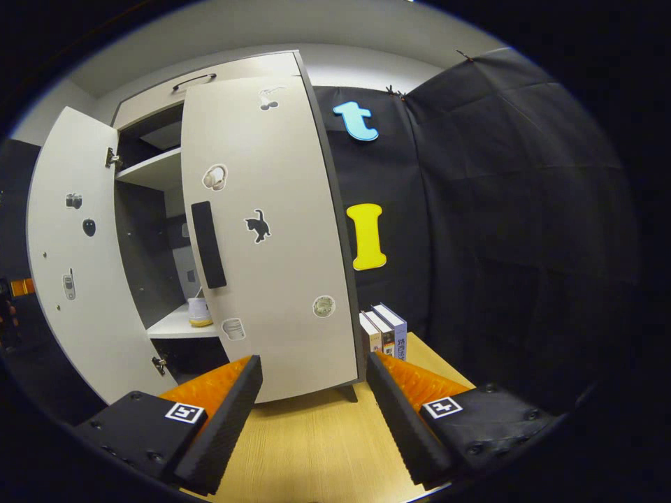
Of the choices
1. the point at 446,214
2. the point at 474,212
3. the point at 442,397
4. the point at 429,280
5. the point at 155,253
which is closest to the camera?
the point at 442,397

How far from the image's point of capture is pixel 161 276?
1.661 ft

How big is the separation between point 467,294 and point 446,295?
5.02 inches

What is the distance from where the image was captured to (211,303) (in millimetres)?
334

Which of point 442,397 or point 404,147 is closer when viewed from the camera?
point 442,397

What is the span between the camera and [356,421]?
39.9 cm

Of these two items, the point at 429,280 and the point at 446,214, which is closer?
the point at 446,214

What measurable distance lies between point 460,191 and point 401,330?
712mm

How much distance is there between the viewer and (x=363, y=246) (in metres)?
0.94

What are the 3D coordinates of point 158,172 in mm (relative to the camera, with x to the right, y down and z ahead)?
(-448, -242, 406)

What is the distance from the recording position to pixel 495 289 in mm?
748

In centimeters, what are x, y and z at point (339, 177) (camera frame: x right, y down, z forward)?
(2.2, -34.7, 88.3)

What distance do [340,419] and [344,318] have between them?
328 mm

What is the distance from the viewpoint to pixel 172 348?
1.470 ft

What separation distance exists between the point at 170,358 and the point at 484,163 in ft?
4.26

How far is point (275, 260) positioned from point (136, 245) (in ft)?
1.35

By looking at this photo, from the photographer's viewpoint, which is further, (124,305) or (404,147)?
(404,147)

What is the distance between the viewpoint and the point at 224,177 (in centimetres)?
32.8

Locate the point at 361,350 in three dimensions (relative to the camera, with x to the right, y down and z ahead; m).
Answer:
(0.065, 0.250, 0.455)

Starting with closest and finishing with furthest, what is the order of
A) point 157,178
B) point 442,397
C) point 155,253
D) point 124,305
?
point 442,397 → point 124,305 → point 157,178 → point 155,253

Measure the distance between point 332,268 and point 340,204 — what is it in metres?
0.14

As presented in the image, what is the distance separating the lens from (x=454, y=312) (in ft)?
3.15

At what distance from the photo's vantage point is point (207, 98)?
29.2 centimetres
